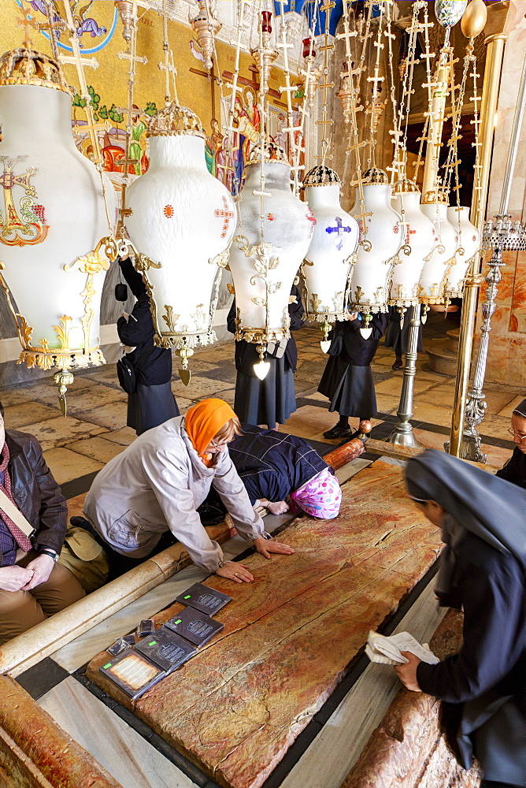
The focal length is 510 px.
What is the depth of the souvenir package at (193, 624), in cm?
171.3
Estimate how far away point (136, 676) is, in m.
1.521
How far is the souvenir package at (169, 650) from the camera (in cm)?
161.8
